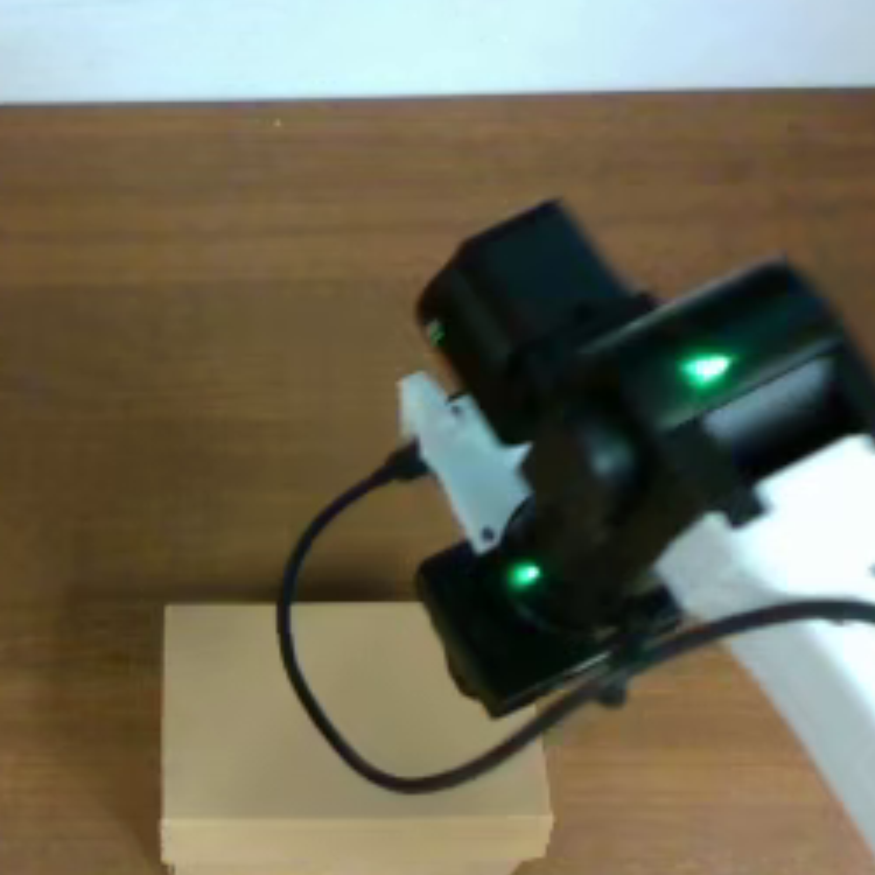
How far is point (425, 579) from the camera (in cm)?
61.4
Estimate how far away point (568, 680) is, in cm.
61.1
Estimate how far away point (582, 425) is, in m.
0.454
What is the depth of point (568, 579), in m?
0.556
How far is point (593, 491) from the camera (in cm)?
46.3
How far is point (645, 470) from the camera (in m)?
0.453
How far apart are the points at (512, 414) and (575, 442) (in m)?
0.084
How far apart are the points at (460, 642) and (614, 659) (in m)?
0.062
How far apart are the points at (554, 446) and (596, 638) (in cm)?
14.2
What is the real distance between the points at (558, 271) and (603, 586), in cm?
10.8
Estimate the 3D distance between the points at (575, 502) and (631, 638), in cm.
15.2
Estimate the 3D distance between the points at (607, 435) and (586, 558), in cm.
9.4
